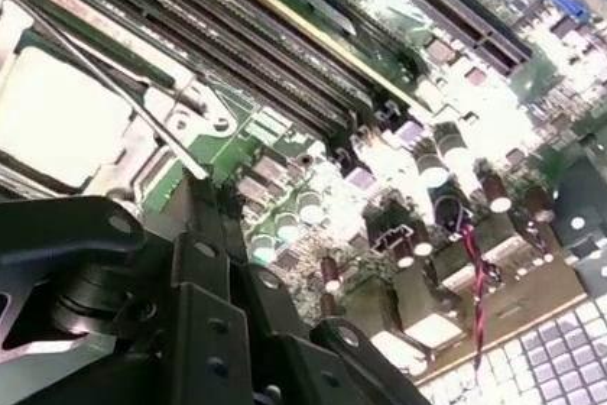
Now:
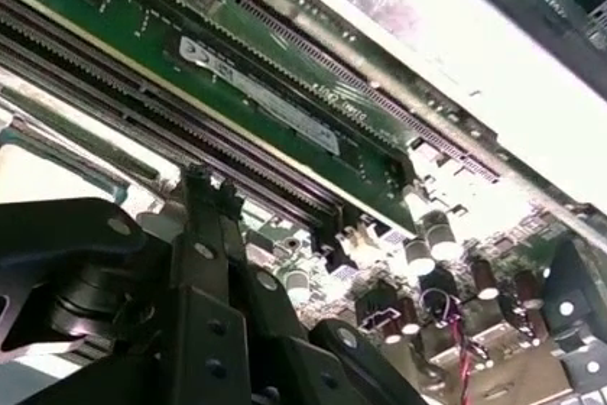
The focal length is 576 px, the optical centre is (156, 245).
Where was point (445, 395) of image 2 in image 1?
[459, 320]
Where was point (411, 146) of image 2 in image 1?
[423, 46]
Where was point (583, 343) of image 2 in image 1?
[596, 247]
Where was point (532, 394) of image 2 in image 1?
[545, 306]
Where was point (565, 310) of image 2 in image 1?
[577, 224]
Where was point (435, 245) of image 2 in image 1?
[447, 151]
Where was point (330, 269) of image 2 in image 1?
[344, 174]
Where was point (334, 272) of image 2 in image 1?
[348, 177]
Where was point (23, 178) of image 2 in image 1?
[42, 86]
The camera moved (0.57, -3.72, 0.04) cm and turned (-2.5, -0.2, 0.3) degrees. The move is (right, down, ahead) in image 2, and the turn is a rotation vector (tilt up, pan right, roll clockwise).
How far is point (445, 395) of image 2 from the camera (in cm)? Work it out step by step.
Match in image 1: (459, 320)
Lens distortion: small
Corrected for the turn = (459, 320) rotated by (2.5, 0.2, -0.3) degrees = (460, 293)
Parallax in y = 293 − 395 = -102 px
Pixels from centre = 293 − 245 = 48 px
Depth = (focal length × move down − pixels from centre × move ahead) / parallax = (576 × (-3.72) − 48 × 0.04) / (-102) = (-2142.72 − 1.92) / (-102) = -2144.64 / (-102) = 21.0 cm
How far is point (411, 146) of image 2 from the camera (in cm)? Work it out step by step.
Match in image 1: (423, 46)
Lens distortion: small
Corrected for the turn = (423, 46) rotated by (2.5, 0.2, -0.3) degrees = (429, 16)
Parallax in y = 16 − 146 = -130 px
Pixels from centre = 16 − 245 = -229 px
Depth = (focal length × move down − pixels from centre × move ahead) / parallax = (576 × (-3.72) − (-229) × 0.04) / (-130) = (-2142.72 − (-9.16)) / (-130) = -2133.56 / (-130) = 16.4 cm
